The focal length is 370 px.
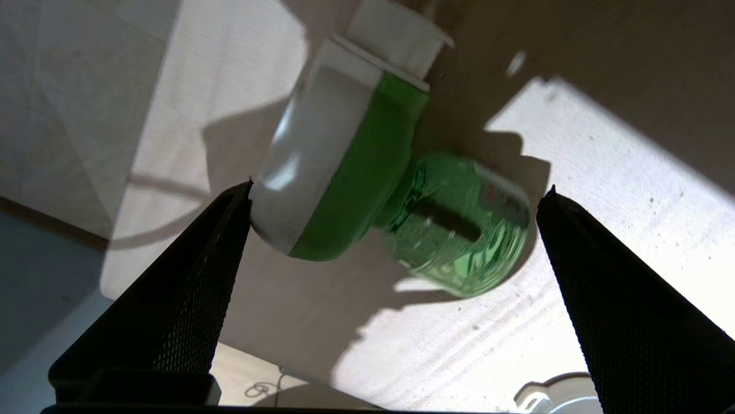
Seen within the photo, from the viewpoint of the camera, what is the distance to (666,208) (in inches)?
6.13

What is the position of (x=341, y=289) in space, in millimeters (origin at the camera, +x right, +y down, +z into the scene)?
(-13, 37, 183)

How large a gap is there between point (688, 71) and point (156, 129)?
0.20 metres

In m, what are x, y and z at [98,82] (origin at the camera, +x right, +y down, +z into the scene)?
(-0.689, -0.335, 0.942)

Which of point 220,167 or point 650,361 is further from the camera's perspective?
point 220,167

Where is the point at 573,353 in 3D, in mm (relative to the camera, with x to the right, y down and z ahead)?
(108, 74, 195)

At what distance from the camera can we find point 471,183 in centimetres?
13.2

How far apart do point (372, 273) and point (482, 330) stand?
6.6 centimetres

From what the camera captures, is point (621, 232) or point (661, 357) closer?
point (661, 357)

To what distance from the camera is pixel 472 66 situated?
13.5 cm

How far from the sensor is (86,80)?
943mm

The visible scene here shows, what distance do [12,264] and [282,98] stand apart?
49.63 inches

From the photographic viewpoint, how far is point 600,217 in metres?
0.16

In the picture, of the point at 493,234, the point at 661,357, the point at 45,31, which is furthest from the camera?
the point at 45,31

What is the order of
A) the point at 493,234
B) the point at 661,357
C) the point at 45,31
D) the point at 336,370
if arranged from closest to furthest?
1. the point at 661,357
2. the point at 493,234
3. the point at 336,370
4. the point at 45,31

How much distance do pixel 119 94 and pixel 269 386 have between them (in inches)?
40.26

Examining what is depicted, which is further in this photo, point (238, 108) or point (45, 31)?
point (45, 31)

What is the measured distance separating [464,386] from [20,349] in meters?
1.08

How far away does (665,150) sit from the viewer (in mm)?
145

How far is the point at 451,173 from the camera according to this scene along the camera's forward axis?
13.2 centimetres

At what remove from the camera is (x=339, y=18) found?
0.13 meters

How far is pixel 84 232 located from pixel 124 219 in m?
1.27

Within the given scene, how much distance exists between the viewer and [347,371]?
21.1 centimetres
